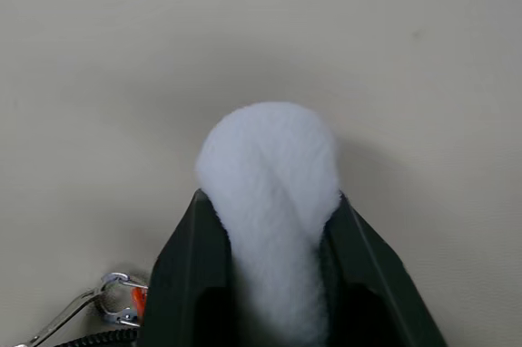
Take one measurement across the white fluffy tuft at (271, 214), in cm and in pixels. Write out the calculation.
Physical size ≈ 4.7 cm
Endpoints: (260, 103), (285, 345)
Size in pixels = √((285 - 260)² + (345 - 103)²) = 243 px
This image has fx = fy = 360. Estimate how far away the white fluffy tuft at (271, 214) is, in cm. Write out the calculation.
Distance = focal length × physical size / size in pixels = 360 × 4.7 / 243 = 7.0 cm
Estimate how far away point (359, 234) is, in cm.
6.3
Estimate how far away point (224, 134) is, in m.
0.07
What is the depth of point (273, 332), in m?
0.06
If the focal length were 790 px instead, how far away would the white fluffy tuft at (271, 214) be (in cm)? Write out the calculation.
Distance = focal length × physical size / size in pixels = 790 × 4.7 / 243 = 15.3 cm
